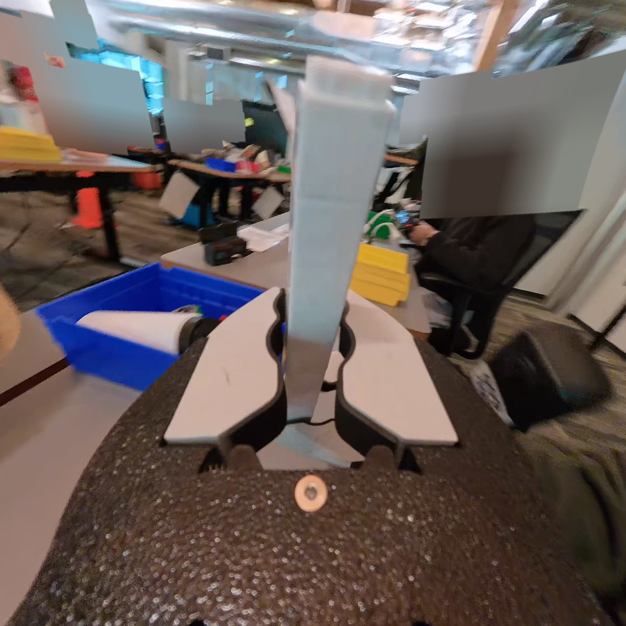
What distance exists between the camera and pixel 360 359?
3.31 inches

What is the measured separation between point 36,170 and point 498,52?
4.471 meters

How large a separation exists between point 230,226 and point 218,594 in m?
0.877

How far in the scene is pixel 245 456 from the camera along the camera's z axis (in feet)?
0.189

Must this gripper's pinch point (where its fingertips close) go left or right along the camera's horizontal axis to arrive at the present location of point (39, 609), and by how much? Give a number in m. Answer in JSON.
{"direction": "left", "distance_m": 0.041}

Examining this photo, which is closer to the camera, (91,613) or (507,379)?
(91,613)

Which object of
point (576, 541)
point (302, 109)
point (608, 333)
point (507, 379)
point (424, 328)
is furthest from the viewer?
point (608, 333)

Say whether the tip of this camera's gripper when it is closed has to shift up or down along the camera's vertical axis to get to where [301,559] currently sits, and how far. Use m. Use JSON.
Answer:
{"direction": "down", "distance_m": 0.049}

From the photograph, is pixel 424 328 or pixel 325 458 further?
pixel 424 328

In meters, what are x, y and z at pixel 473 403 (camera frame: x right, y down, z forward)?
(0.043, 0.024, 0.071)

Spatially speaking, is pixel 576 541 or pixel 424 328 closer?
pixel 576 541

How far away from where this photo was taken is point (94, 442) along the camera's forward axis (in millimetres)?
304

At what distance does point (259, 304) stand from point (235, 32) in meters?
7.093

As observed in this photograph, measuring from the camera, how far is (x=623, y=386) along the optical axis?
79.87 inches

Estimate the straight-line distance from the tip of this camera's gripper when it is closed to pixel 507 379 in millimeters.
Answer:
127

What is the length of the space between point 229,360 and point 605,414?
2566mm

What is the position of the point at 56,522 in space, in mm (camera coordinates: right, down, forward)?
(-233, 191, 239)

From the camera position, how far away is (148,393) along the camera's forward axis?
7.2 cm

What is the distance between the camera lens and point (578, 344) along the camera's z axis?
4.97 inches

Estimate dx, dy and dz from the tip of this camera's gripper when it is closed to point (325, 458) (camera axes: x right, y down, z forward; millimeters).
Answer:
(8, 98, 15)

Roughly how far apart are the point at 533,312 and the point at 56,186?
4359 millimetres

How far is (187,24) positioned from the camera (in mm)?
5000

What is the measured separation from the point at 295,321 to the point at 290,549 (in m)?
0.071

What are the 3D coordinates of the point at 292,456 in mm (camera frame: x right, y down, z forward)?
(-25, 181, 331)

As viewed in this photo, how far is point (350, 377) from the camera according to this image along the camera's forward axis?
0.078 m

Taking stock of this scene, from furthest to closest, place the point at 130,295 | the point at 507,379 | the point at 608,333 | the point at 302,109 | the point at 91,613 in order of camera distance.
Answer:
the point at 608,333
the point at 130,295
the point at 507,379
the point at 302,109
the point at 91,613

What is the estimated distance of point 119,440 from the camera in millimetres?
61
